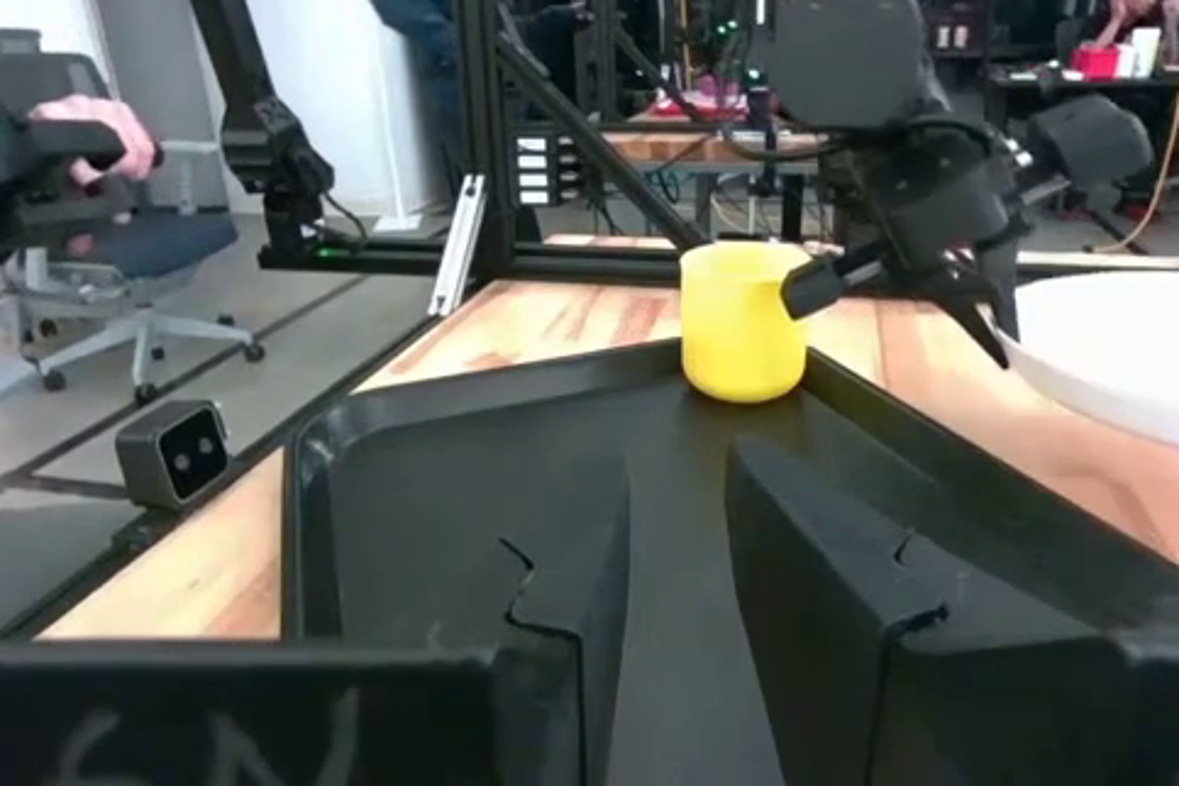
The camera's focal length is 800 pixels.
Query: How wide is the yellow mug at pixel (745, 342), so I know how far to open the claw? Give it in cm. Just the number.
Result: 7.4
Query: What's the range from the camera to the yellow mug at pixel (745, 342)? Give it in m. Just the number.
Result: 0.509
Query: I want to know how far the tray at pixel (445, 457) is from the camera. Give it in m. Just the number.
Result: 0.473
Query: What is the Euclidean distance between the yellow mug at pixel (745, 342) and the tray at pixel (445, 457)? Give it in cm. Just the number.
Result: 20.0
